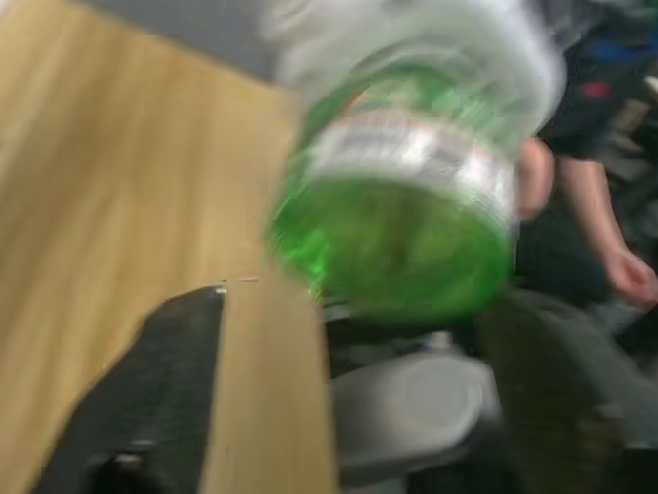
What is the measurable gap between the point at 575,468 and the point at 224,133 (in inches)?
17.62

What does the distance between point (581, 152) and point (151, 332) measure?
103.0 centimetres

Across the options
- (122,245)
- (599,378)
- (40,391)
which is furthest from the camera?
(122,245)

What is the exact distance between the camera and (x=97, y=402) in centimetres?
6.2

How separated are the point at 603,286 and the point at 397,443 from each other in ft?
2.11

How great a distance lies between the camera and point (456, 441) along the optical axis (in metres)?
0.39

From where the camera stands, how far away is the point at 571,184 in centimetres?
95.2

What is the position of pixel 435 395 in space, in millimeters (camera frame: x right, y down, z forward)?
(85, 120, 408)

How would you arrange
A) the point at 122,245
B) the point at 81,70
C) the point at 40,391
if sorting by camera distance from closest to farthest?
1. the point at 40,391
2. the point at 122,245
3. the point at 81,70

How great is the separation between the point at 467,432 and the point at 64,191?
347 mm

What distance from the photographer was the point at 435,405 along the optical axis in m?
0.40

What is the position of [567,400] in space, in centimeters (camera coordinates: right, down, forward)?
(3.2, 2.1, 6.9)

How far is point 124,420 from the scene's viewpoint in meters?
0.06

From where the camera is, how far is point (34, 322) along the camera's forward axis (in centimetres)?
27.3

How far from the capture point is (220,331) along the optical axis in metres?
0.09

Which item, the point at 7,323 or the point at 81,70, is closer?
the point at 7,323

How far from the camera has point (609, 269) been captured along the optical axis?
0.90 metres

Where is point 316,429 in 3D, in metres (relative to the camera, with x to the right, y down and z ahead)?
(-0.008, 0.117, 0.321)

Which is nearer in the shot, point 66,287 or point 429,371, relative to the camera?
point 66,287

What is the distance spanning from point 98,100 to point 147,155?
6.5cm

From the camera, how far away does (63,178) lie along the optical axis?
13.53 inches

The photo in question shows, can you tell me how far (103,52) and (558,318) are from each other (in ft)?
1.59

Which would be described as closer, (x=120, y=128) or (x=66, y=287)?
(x=66, y=287)
